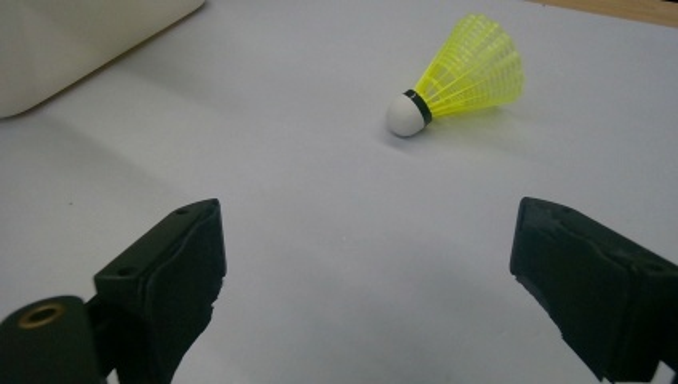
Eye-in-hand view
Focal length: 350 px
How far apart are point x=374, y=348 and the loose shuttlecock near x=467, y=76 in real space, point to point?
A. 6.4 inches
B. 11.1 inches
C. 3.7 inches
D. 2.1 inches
A
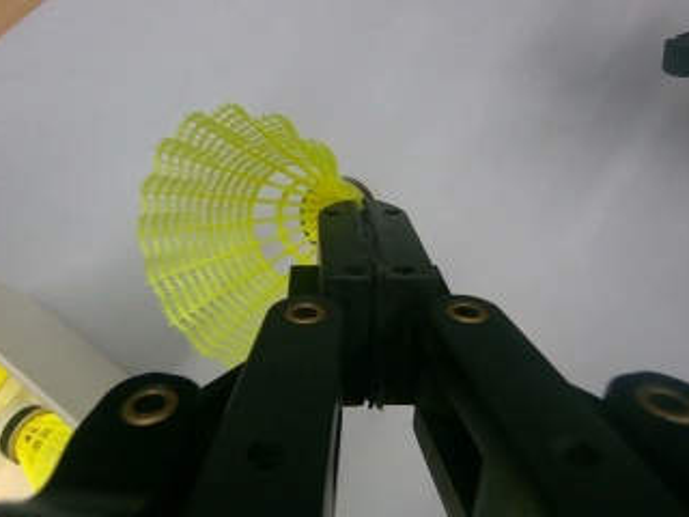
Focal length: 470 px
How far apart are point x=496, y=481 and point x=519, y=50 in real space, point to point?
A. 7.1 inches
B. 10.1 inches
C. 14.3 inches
C
